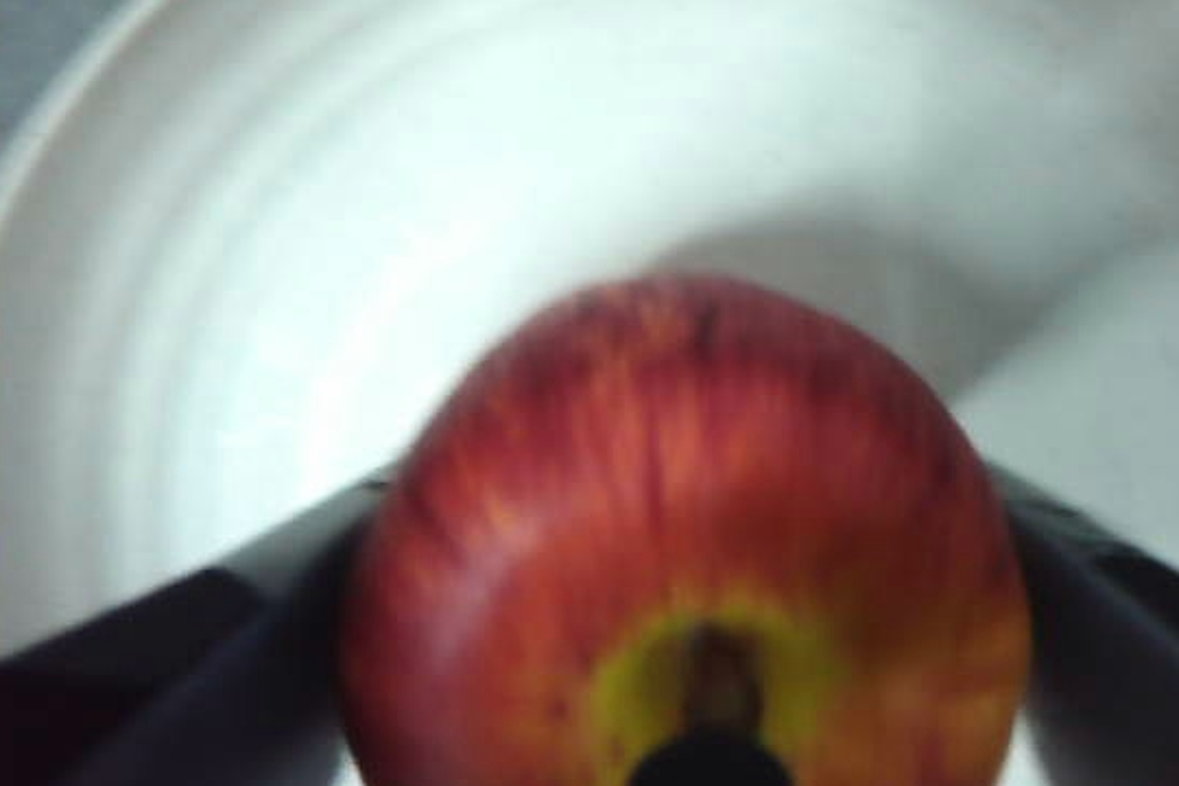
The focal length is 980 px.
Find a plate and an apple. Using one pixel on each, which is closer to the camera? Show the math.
Plate: at (824, 44), depth ≈ 12.8 cm
Apple: at (688, 518), depth ≈ 8.1 cm
Comparison: 8.1 < 12.8
Closer: apple
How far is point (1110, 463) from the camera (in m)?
0.137
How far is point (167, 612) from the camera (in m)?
0.087
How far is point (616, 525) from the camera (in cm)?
8.1
